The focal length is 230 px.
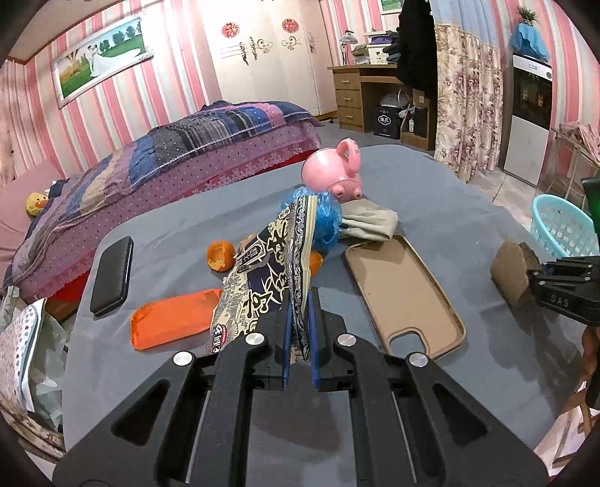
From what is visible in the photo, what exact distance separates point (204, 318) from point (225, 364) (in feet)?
0.55

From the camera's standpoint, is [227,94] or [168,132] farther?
[227,94]

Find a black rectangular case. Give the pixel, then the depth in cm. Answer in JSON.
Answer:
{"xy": [112, 275], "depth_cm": 27.5}

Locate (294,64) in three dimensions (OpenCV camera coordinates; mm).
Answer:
(-70, -2097, 2230)

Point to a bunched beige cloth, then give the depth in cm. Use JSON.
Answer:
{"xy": [369, 221], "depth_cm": 25.3}

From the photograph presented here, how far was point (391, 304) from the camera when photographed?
199mm

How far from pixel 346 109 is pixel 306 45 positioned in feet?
3.64

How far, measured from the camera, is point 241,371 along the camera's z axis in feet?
0.19

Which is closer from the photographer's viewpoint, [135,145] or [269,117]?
[269,117]

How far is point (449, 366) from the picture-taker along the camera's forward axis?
5.54 inches

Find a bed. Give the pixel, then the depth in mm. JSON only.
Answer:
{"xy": [168, 157], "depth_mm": 915}

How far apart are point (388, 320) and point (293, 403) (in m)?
0.11

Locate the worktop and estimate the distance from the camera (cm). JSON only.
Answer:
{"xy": [431, 195], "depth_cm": 31.6}

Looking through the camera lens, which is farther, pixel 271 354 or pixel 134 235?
pixel 134 235

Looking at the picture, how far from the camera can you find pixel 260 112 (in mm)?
1089

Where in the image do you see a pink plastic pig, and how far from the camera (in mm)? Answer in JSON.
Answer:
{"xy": [333, 172], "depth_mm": 284}

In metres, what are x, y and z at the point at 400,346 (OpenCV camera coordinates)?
(0.085, 0.091, 0.167)

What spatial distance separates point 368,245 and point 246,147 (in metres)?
1.01

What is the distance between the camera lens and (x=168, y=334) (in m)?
0.20

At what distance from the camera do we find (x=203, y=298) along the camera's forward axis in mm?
222

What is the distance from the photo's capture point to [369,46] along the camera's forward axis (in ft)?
5.68

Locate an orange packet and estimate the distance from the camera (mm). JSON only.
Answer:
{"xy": [173, 321], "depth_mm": 208}

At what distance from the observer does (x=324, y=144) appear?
2037 mm
